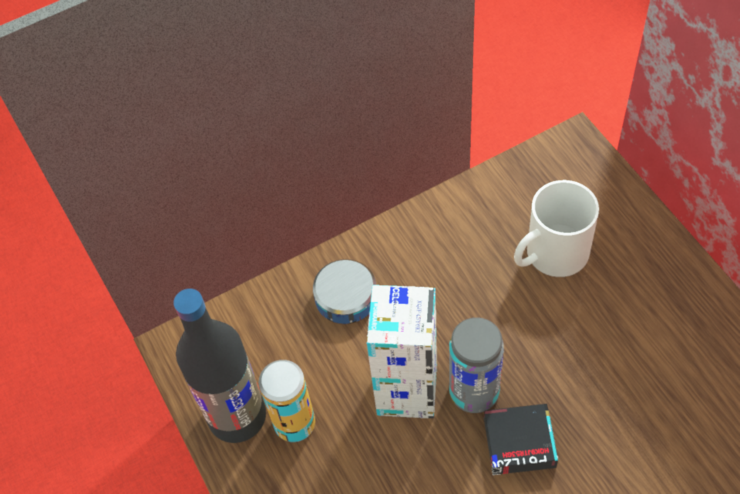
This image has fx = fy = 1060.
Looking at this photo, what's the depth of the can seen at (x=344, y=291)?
1.41 m

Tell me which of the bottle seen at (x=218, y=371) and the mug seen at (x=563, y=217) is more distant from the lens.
the mug

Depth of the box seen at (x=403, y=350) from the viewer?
1.18 m

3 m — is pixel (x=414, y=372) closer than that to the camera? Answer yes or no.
yes

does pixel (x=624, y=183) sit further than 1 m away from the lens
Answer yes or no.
yes

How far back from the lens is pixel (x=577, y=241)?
1.37 m

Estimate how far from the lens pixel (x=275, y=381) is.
1.23 m

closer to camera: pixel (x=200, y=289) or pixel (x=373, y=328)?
pixel (x=373, y=328)

